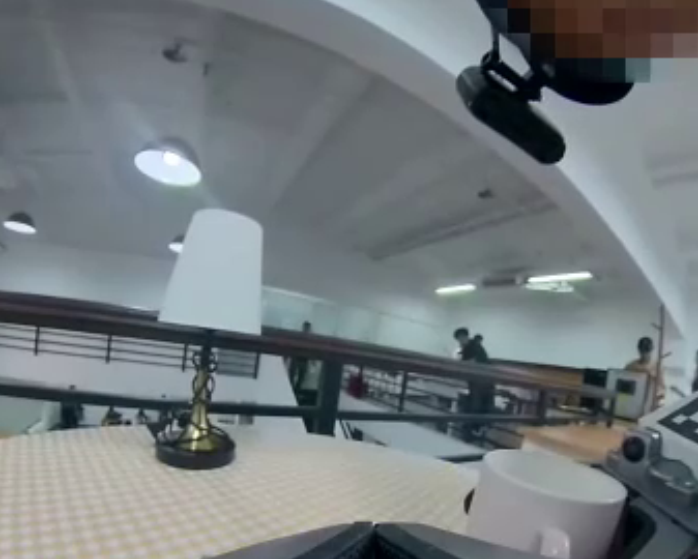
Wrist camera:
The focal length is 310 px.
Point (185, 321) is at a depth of 0.39 metres.
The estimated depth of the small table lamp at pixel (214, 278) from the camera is 0.42 metres.
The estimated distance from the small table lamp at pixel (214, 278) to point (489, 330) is 5.72 metres.
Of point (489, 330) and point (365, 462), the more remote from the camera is point (489, 330).
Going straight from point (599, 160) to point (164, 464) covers 2.88 metres.
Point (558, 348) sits 4.66 metres from the camera.
